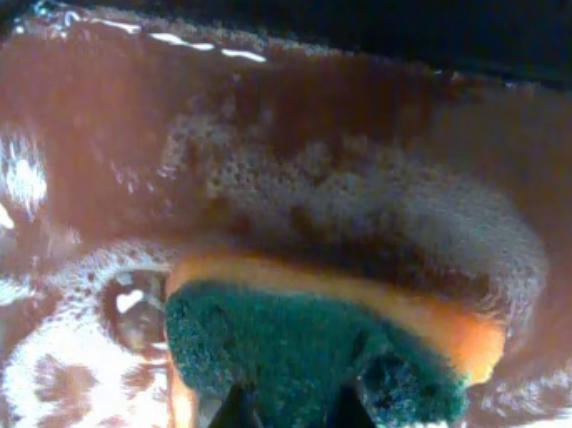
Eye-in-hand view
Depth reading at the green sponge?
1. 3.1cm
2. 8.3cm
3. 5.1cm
2
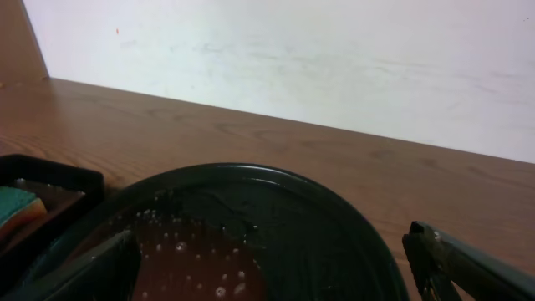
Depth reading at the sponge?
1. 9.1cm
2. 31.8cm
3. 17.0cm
2
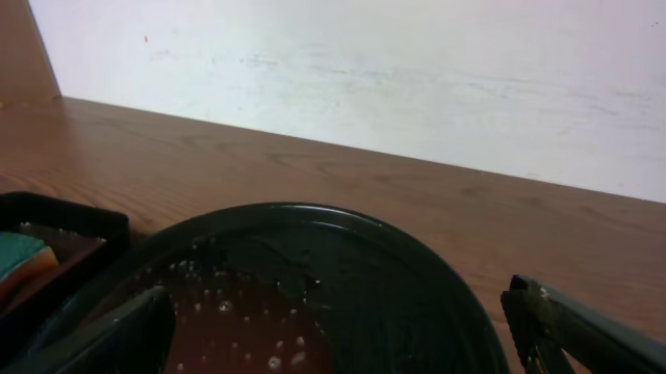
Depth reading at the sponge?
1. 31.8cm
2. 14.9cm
1
